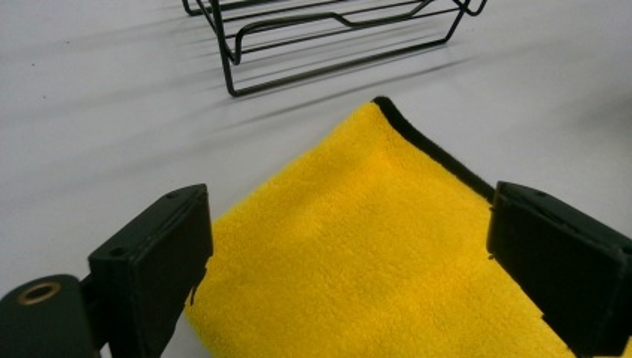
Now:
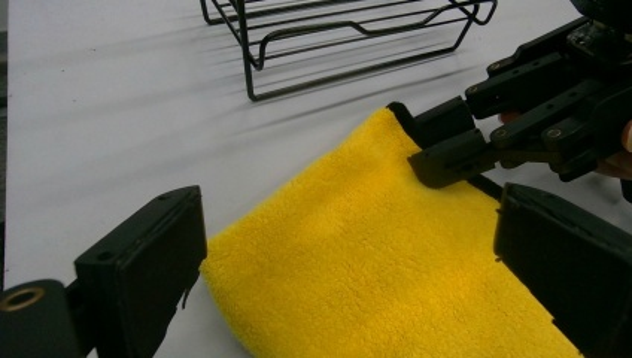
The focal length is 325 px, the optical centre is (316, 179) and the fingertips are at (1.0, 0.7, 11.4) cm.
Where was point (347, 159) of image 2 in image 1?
[328, 157]
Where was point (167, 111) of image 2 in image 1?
[144, 107]
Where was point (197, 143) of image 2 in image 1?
[174, 142]
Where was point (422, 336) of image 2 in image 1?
[400, 345]
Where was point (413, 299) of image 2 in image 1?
[392, 306]
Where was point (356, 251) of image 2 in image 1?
[335, 255]
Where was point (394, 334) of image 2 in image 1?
[370, 344]
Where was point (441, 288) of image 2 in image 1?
[422, 295]
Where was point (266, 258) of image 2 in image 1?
[238, 264]
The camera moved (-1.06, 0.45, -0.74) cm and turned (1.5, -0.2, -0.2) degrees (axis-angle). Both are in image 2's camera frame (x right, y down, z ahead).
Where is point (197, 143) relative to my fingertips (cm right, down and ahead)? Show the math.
Match in image 1: (174, 142)
Lens distortion: small
Without the rotation = (174, 142) rotated by (-1.5, 0.2, 0.2) degrees = (176, 150)
Parallax in x = 176 - 197 = -21 px
Pixels from centre = 176 - 316 = -140 px
Depth = (focal length * move right - pixels from centre * move ahead) / parallax = (325 * (-1.06) - (-140) * (-0.74)) / (-21) = (-344.5 - 103.6) / (-21) = -448.1 / (-21) = 21.3 cm
Right of the camera = (x - centre x) * depth / focal length = (197 - 316) * 21.3 / 325 = -7.8 cm
Down from the camera = (y - centre y) * depth / focal length = (143 - 179) * 21.3 / 325 = -2.4 cm
From the fingertips = (right, down, depth) - fingertips = (-7.8, -2.4, 21.3) - (1.0, 0.7, 11.4) = (-8.8, -3.1, 9.9) cm
Between the fingers? no
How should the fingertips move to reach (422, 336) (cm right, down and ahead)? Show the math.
Match in image 1: (400, 345)
Lens distortion: small
Without the rotation = (400, 345) rotated by (-1.5, 0.2, 0.2) degrees = (402, 356)
Parallax in x = 402 - 422 = -20 px
Pixels from centre = 402 - 316 = 86 px
Depth = (focal length * move right - pixels from centre * move ahead) / parallax = (325 * (-1.06) - 86 * (-0.74)) / (-20) = (-344.5 - (-63.64)) / (-20) = -280.86 / (-20) = 14.0 cm
Right of the camera = (x - centre x) * depth / focal length = (422 - 316) * 14.0 / 325 = 4.6 cm
Down from the camera = (y - centre y) * depth / focal length = (336 - 179) * 14.0 / 325 = 6.8 cm
From the fingertips = (right, down, depth) - fingertips = (4.6, 6.8, 14.0) - (1.0, 0.7, 11.4) = (3.6, 6.1, 2.6) cm
Between the fingers? no
